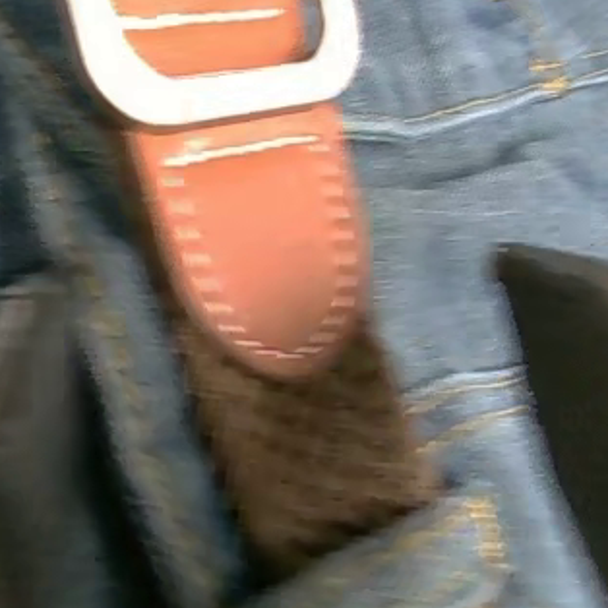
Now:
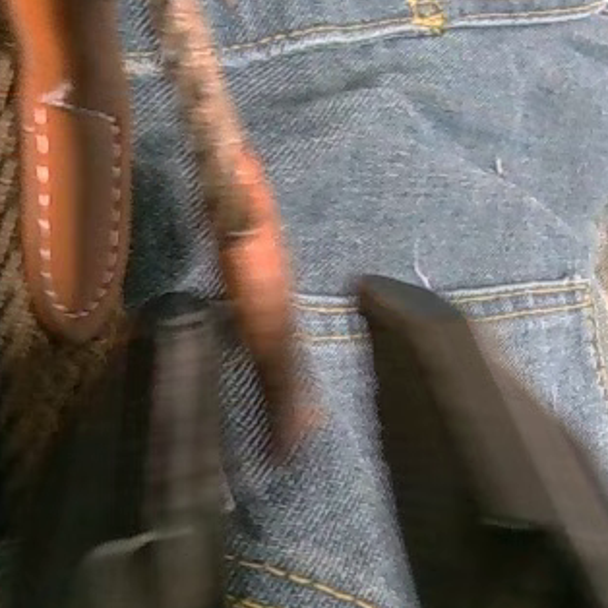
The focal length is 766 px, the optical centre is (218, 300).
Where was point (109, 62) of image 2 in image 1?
moved
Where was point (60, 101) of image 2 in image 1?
moved
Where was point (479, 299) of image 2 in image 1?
out of view
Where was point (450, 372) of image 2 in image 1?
on the gripper
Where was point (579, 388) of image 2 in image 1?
out of view
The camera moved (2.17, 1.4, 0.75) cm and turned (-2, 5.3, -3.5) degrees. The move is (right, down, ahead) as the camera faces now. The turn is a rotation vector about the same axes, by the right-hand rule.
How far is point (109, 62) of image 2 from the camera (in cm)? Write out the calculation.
In image 1: it moved, so can't triangulate
Depth by eye: about 10.4 cm
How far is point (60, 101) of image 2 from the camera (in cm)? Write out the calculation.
In image 1: it moved, so can't triangulate
Depth by eye: about 9.8 cm
